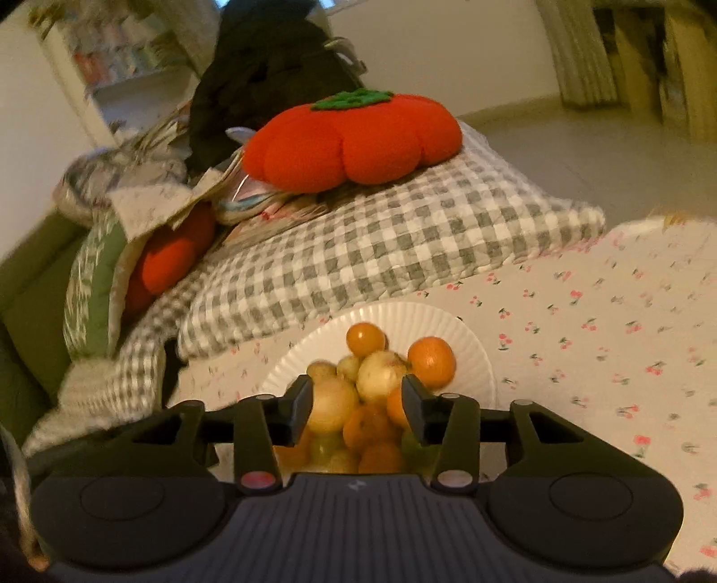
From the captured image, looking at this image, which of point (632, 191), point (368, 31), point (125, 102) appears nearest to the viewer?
point (632, 191)

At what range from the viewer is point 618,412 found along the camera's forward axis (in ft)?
0.57

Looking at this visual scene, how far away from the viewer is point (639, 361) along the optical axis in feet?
0.62

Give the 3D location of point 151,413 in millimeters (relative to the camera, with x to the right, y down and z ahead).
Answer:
(-288, 153, 389)

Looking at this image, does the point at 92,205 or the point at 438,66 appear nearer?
the point at 92,205

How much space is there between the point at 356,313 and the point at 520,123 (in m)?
1.97

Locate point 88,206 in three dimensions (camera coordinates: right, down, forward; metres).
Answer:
(-0.779, -0.288, 0.708)

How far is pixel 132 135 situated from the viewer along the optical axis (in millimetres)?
1123

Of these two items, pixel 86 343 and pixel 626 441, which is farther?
pixel 86 343

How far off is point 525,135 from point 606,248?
1626 mm

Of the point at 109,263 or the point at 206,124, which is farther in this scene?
the point at 206,124

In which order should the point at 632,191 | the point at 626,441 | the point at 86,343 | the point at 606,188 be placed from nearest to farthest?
the point at 626,441, the point at 86,343, the point at 632,191, the point at 606,188

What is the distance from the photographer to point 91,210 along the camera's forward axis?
2.309 feet

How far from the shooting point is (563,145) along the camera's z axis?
1251 millimetres

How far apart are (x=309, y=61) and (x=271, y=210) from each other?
0.65 m

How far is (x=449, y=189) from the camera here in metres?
0.38

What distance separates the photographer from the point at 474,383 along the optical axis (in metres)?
0.21

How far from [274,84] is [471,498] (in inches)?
45.62

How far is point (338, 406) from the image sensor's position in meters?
0.24

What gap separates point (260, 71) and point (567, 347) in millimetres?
1191

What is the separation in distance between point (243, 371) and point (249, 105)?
967mm

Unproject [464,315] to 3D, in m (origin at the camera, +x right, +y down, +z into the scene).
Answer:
(0.105, 0.010, 0.310)

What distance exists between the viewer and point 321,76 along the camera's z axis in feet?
2.70
